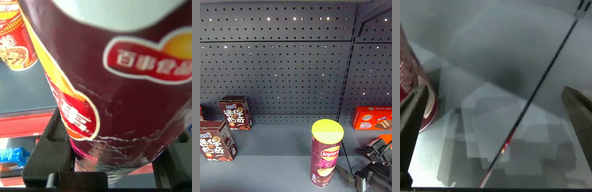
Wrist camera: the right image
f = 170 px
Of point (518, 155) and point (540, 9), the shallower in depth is point (518, 155).
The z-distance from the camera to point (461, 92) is 0.18 metres.
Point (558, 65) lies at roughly 0.19 metres from the camera.
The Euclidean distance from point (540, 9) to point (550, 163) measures 0.19 metres.
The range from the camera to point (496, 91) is 0.18 metres.
